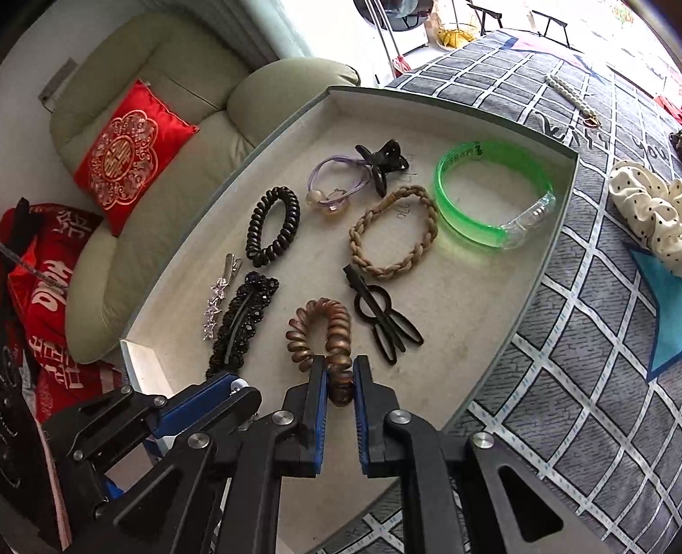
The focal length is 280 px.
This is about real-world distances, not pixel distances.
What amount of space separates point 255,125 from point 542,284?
492 millimetres

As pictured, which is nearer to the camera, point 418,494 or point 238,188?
point 418,494

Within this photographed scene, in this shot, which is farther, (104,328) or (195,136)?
(195,136)

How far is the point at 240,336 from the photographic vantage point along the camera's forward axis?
15.6 cm

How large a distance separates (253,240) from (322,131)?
11.6cm

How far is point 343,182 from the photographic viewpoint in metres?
0.184

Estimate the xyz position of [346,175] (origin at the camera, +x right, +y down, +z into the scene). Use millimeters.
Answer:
(4, -72, 186)

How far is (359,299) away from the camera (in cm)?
14.6

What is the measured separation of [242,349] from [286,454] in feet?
0.335

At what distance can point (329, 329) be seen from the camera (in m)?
0.126

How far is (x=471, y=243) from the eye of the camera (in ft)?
0.452

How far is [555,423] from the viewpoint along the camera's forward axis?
0.089 m

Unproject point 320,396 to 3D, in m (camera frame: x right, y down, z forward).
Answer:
(-0.007, 0.041, 0.089)

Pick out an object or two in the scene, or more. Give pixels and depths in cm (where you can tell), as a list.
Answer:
- tray (478, 313): 12.3 cm
- black scissor-shaped clip (380, 313): 13.6 cm
- brown spiral hair tie (320, 338)

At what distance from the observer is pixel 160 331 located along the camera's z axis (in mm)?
195

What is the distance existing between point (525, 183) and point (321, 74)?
0.433m

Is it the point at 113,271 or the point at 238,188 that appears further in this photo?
the point at 113,271

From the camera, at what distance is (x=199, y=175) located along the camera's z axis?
45.1 cm
